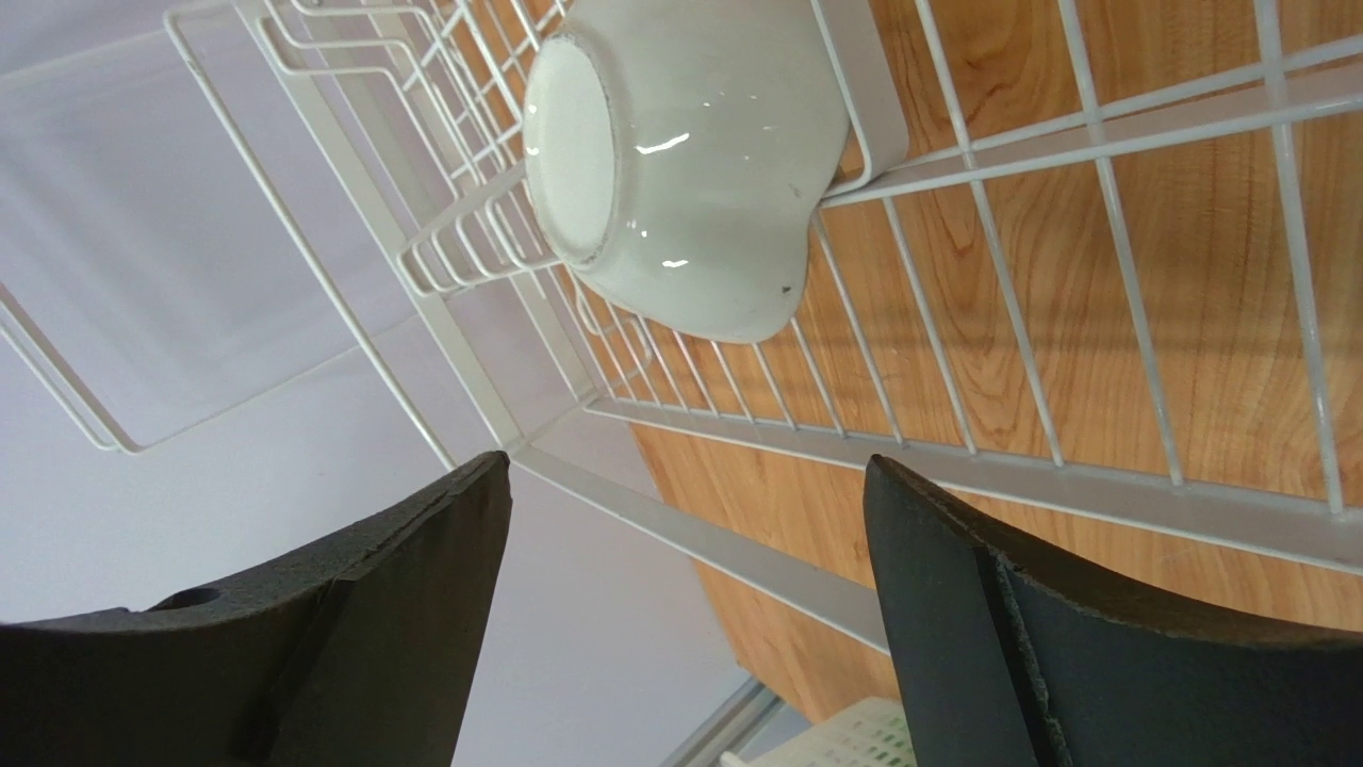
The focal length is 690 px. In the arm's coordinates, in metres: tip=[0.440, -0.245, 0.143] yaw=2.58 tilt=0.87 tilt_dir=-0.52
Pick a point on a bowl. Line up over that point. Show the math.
Bowl: pixel (684, 97)
Going straight down, the gripper lands at: (1021, 240)
Gap right in the picture ≈ -0.029 m
Gap up in the picture ≈ 0.065 m
Picture right, in the arm's axes = (cos(yaw), sin(yaw)) = (cos(2.58), sin(2.58)) = (-0.846, 0.533)
Picture up, in the arm's axes = (-sin(yaw), cos(yaw)) = (-0.533, -0.846)
Move = gap right · picture right + gap up · picture up = -0.029 · (-0.846, 0.533) + 0.065 · (-0.533, -0.846) = (-0.010, -0.070) m
New position = tip + move = (0.440, -0.245) + (-0.010, -0.070) = (0.430, -0.315) m
Distance to move = √((-0.010)² + (-0.070)²) = 0.071 m
Lined up already (within 0.02 m)? 0.071 ≥ 0.02, so no
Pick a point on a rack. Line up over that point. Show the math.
Rack: pixel (399, 72)
Going straight down, the gripper lands at: (1021, 240)
Gap right in the picture ≈ -0.297 m
Gap up in the picture ≈ -0.048 m (measured parallel to the ground, though from here the point appears above the landing spot)
Picture right, in the arm's axes = (cos(yaw), sin(yaw)) = (cos(2.58), sin(2.58)) = (-0.846, 0.533)
Picture up, in the arm's axes = (-sin(yaw), cos(yaw)) = (-0.533, -0.846)
Move = gap right · picture right + gap up · picture up = -0.297 · (-0.846, 0.533) + (-0.048) · (-0.533, -0.846) = (0.277, -0.118) m
New position = tip + move = (0.440, -0.245) + (0.277, -0.118) = (0.717, -0.363) m
Distance to move = √(0.277² + (-0.118)²) = 0.301 m
Lined up already (within 0.02 m)? 0.301 ≥ 0.02, so no
